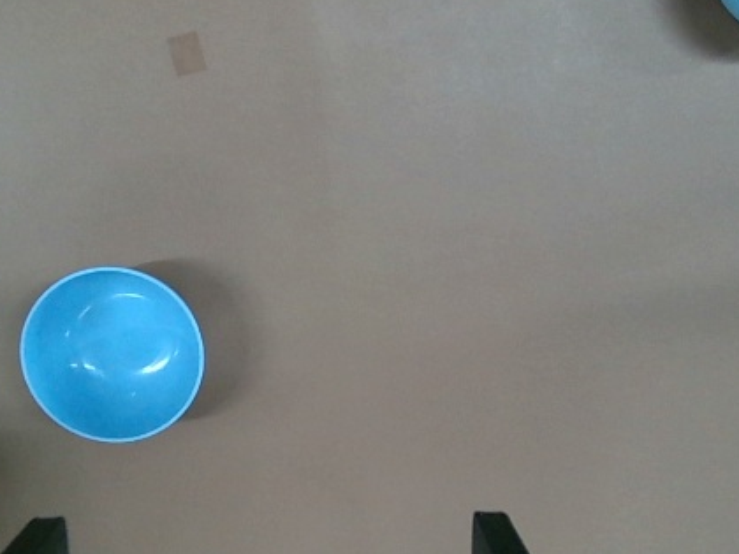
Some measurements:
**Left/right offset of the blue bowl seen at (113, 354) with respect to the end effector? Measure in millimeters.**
154 mm left

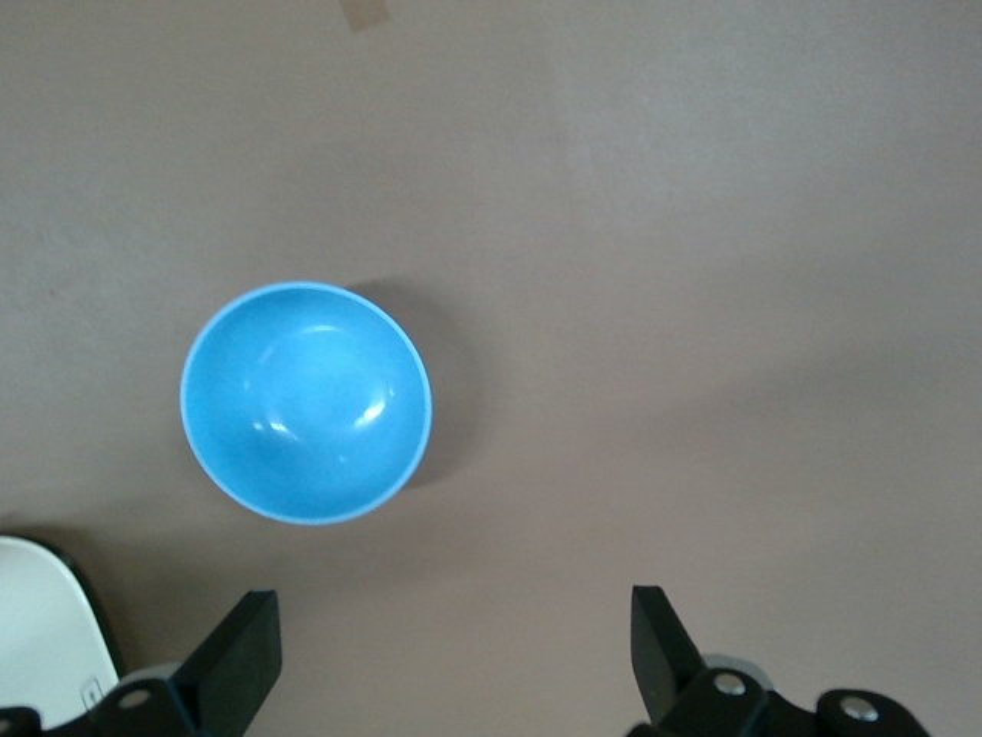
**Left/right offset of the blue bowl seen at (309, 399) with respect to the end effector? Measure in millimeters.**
105 mm left

